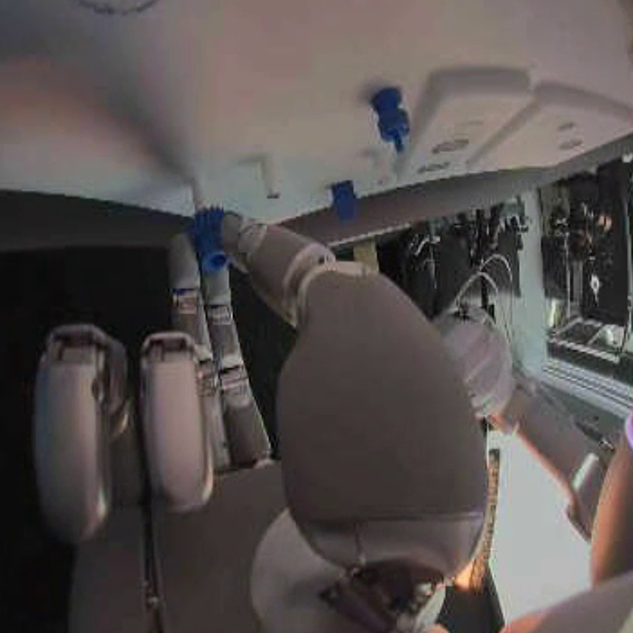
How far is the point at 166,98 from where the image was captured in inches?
2.23

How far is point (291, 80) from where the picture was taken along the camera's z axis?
71 millimetres

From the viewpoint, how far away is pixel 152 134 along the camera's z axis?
6.9cm

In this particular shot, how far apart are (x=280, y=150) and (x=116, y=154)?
8.0 centimetres

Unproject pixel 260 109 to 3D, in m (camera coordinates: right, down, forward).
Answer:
(-0.019, -0.065, 0.081)

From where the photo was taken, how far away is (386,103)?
0.288 feet

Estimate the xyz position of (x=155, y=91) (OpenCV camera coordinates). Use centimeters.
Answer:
(-4.6, -5.7, 5.2)

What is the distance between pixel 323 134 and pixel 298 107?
0.096ft

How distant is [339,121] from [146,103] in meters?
0.085

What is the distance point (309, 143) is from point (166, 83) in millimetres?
81

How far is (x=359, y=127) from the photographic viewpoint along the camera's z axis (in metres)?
0.113

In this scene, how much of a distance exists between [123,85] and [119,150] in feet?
0.107

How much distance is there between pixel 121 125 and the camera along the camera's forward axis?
5.6cm

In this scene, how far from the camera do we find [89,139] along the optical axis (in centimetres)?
5.2

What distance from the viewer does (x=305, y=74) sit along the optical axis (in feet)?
0.228

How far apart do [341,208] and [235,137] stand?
11.1cm

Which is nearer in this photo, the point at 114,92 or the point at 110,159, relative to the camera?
the point at 114,92

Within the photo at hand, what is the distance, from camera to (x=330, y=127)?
0.354 feet

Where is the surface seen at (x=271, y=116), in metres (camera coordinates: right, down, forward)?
(-0.016, -0.067, 0.088)
